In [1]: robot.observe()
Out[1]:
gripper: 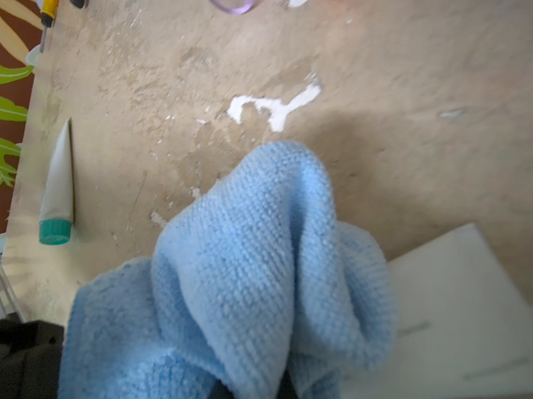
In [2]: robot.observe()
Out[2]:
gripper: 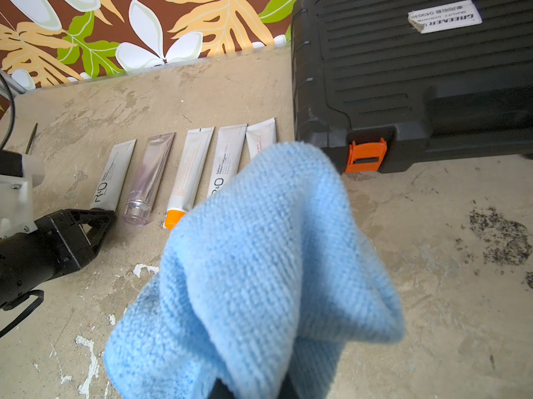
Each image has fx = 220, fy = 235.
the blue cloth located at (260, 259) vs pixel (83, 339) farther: Pixel (83, 339).
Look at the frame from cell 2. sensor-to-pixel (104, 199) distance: 35.7 centimeters.
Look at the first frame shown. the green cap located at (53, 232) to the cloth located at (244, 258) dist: 27.8 centimeters.
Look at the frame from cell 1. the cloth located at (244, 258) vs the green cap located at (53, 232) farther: The green cap.
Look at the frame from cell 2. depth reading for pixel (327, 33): 30.1 centimeters.
